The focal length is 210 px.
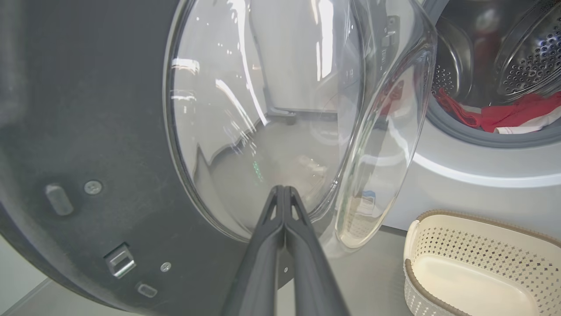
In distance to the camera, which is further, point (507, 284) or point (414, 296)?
point (507, 284)

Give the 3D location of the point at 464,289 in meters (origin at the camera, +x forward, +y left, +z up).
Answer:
(0.462, -0.413, -0.269)

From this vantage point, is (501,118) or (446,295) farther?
(446,295)

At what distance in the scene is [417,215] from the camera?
528 millimetres

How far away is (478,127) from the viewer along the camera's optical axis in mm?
383

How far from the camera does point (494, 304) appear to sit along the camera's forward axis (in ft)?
1.39

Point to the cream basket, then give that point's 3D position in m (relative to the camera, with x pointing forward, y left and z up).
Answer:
[482,246], at (0.458, -0.448, -0.171)

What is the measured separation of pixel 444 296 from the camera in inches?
18.03

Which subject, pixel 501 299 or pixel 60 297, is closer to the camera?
pixel 501 299

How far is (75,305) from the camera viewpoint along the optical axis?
48.8 cm

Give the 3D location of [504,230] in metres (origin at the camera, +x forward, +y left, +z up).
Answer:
(0.420, -0.460, -0.125)

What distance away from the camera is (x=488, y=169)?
1.320 ft

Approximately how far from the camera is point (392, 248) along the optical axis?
581mm

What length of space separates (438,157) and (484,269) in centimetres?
29.7

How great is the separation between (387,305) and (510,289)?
27.2 centimetres

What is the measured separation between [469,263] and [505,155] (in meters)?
0.28

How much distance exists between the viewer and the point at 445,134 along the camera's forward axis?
0.41 metres

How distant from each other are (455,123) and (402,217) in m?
0.27
